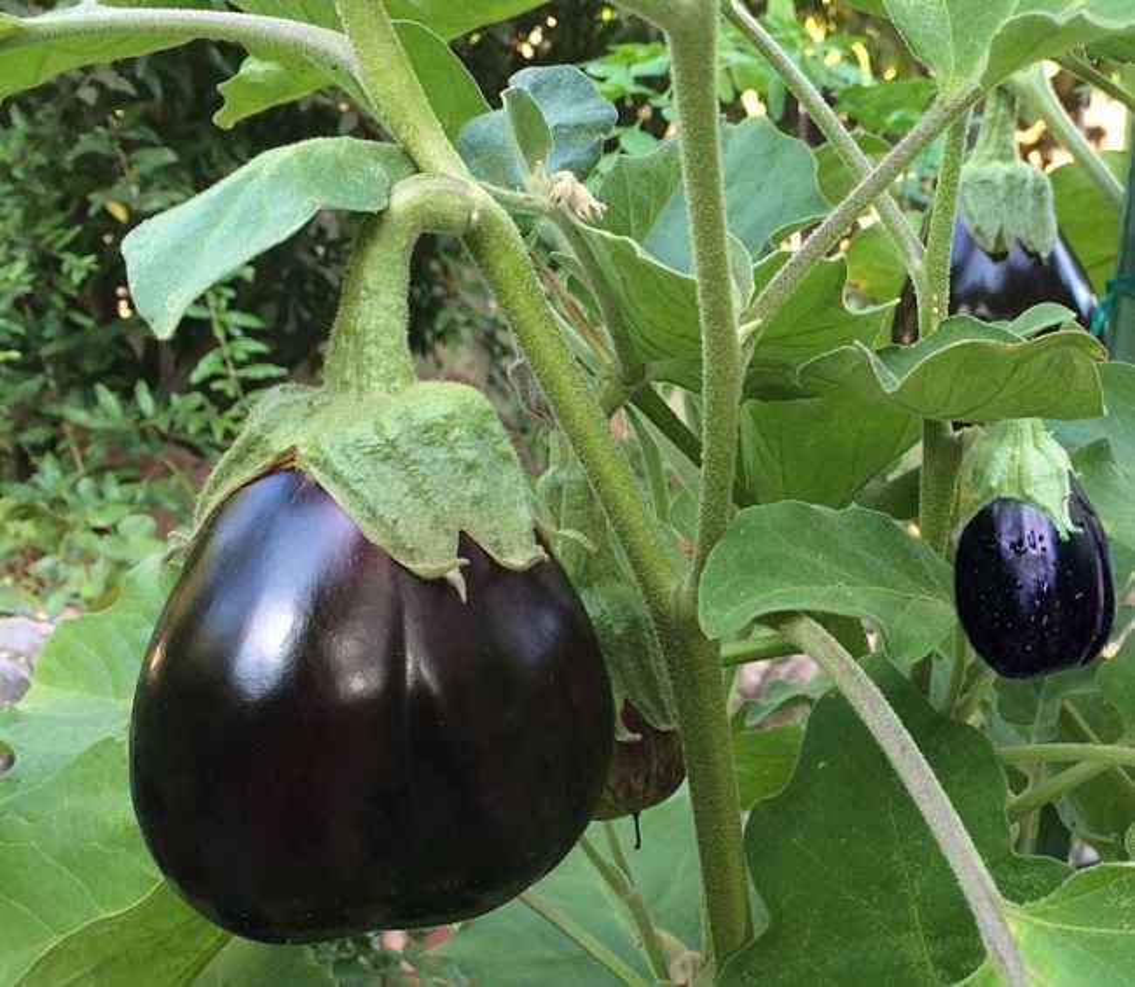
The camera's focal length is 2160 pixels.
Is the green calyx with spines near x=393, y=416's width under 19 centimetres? yes
